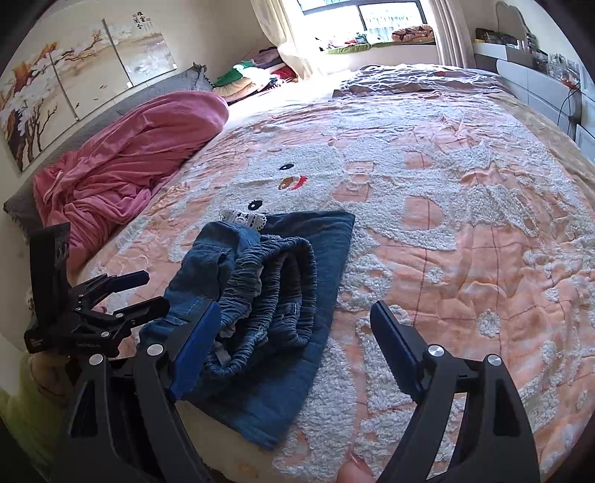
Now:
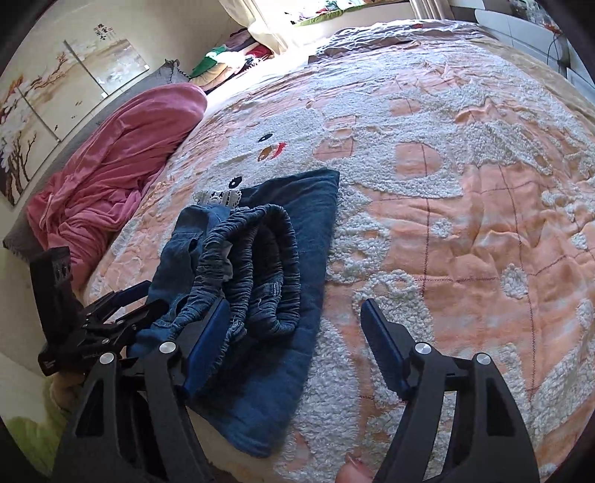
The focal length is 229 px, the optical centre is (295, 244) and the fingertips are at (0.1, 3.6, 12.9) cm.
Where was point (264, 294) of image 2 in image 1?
[287, 312]
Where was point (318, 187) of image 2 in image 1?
[337, 227]
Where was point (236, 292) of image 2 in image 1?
[263, 306]
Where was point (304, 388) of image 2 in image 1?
[309, 393]
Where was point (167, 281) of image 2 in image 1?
[188, 286]
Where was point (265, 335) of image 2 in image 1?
[284, 345]
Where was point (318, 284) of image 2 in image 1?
[329, 309]
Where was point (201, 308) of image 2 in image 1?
[234, 316]
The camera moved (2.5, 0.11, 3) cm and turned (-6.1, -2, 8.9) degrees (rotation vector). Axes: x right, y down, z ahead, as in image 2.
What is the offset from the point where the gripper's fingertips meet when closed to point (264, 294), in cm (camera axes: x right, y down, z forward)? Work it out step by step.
Match in image 1: (287, 312)
Lens distortion: small
With the camera's turn undone = (287, 312) rotated by (6.1, 2, -8.9) degrees = (304, 286)
Shift in x = 304 - 264 = 40 px
Pixels from centre = 304 - 295 = 9 px
Depth = (focal length * move right - pixels from centre * move ahead) / shift = (229 * 2.5 - 9 * 3) / 40 = (572.5 - 27) / 40 = 545.5 / 40 = 13.6 cm
Right of the camera = (x - centre x) * depth / focal length = (264 - 295) * 13.6 / 229 = -1.8 cm
Down from the camera = (y - centre y) * depth / focal length = (294 - 244) * 13.6 / 229 = 3.0 cm
Offset = (right, down, depth) - fingertips = (-1.8, 3.0, 13.6) - (0.1, 3.6, 12.9) = (-1.9, -0.6, 0.7) cm
Would the fingertips close on that exact spot? maybe
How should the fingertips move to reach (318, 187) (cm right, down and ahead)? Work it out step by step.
Match in image 1: (337, 227)
Lens distortion: small
With the camera's turn undone = (337, 227) rotated by (6.1, 2, -8.9) degrees = (341, 195)
Shift in x = 341 - 318 = 23 px
Pixels from centre = 341 - 295 = 46 px
Depth = (focal length * move right - pixels from centre * move ahead) / shift = (229 * 2.5 - 46 * 3) / 23 = (572.5 - 138) / 23 = 434.5 / 23 = 18.9 cm
Right of the camera = (x - centre x) * depth / focal length = (318 - 295) * 18.9 / 229 = 1.9 cm
Down from the camera = (y - centre y) * depth / focal length = (187 - 244) * 18.9 / 229 = -4.7 cm
Offset = (right, down, depth) - fingertips = (1.9, -4.7, 18.9) - (0.1, 3.6, 12.9) = (1.8, -8.3, 6.0) cm
Would the fingertips close on that exact spot? no
